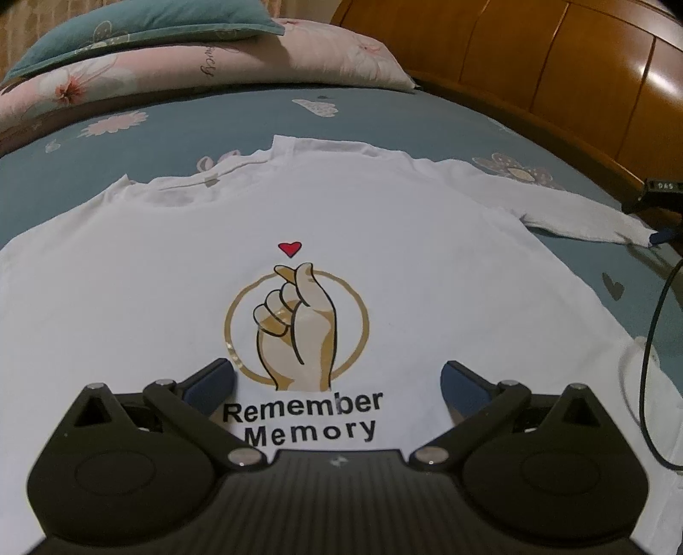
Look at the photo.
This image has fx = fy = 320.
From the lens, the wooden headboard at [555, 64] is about 49 cm away.
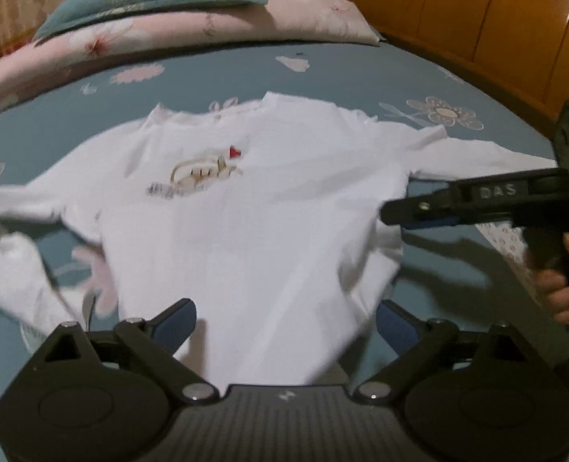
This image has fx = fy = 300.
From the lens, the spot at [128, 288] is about 20 cm away.
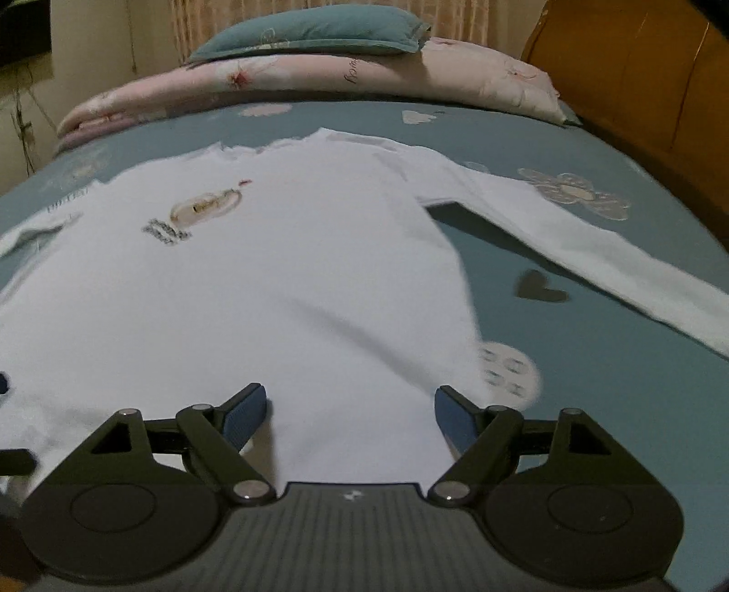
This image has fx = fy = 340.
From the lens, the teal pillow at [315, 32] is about 67 cm away.
